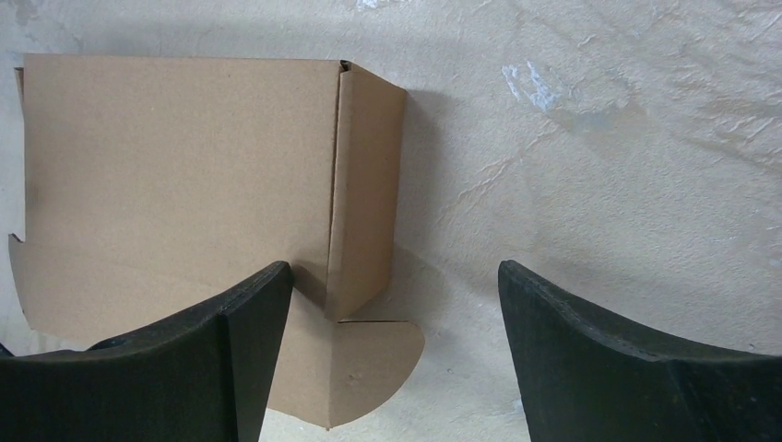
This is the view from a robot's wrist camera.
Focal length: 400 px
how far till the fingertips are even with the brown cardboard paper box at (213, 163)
Approximately 3.5 cm.

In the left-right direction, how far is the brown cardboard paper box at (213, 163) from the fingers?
Left: 7.1 cm.

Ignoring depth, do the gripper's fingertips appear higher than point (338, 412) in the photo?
Yes.

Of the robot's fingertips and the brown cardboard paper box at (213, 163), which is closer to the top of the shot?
The brown cardboard paper box at (213, 163).

